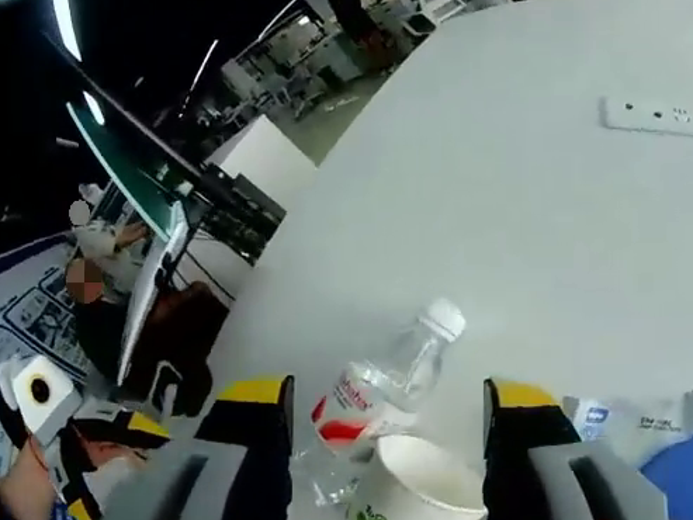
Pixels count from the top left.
camera-to-spot at pixel x=467, y=169 minus camera-to-table at x=554, y=218? Roughly is fine.
I'd say 4 inches.
How far is the bottle at x=378, y=394 from the table at x=554, y=218? Roughly is fine.
Best guess: 7 inches.
Measure how far the spot at pixel x=453, y=370 and the spot at pixel x=467, y=169 are from each other. Roughly is fine.
Just about 8 inches.
Less than 10 inches between the lens and the bottle at x=378, y=394? Answer yes or no.
yes
